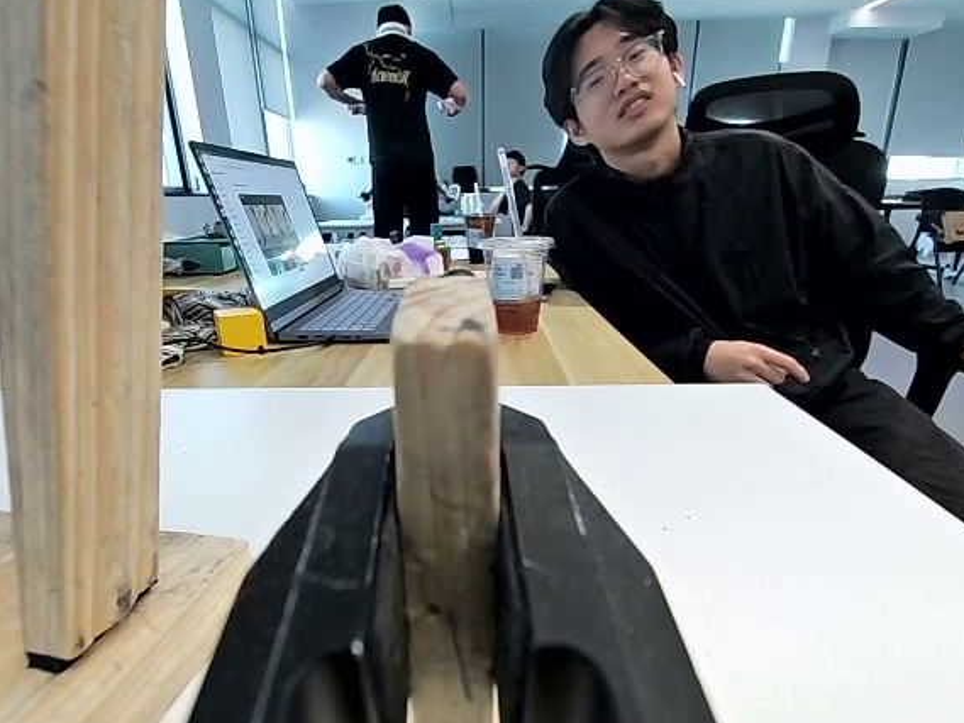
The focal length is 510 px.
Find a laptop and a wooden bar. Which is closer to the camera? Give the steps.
Laptop: at (300, 293), depth ~ 72.2 cm
Wooden bar: at (448, 415), depth ~ 6.1 cm
Depths: 6.1 < 72.2
Closer to the camera: wooden bar
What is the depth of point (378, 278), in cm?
90.8
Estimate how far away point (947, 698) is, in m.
0.16
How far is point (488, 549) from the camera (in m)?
0.07
